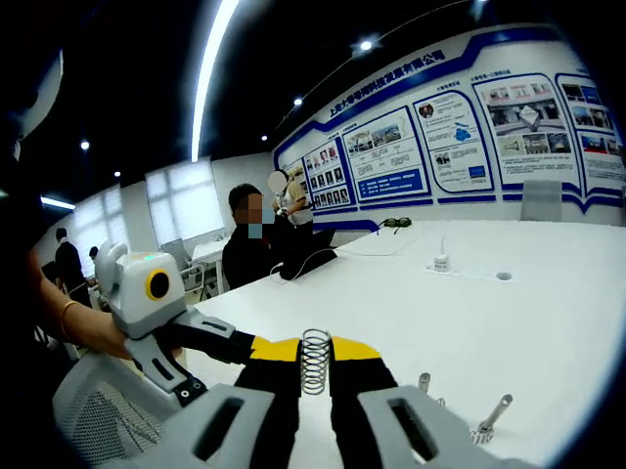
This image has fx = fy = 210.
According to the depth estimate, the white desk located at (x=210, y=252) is 187.6 centimetres from the camera.
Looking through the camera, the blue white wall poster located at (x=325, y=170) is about 332.2 centimetres away.
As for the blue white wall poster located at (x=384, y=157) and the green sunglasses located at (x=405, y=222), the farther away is the blue white wall poster.
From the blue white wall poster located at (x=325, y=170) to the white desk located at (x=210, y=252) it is 229.7 centimetres.
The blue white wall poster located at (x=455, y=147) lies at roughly 155.7 centimetres from the camera.
